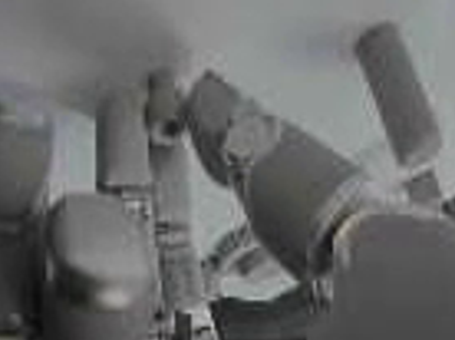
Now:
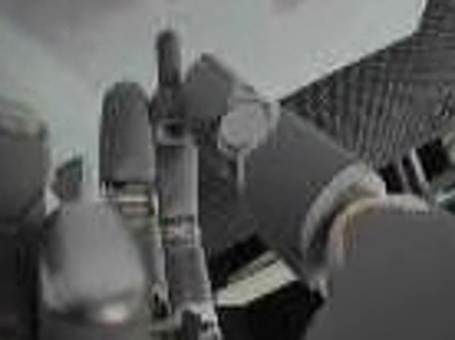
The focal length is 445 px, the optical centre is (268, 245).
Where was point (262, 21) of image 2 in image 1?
out of view
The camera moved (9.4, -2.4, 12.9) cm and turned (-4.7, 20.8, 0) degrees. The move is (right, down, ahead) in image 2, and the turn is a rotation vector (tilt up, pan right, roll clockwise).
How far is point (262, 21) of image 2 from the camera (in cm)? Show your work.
Same point in image 1: out of view, so can't triangulate
Estimated depth ≈ 17.5 cm
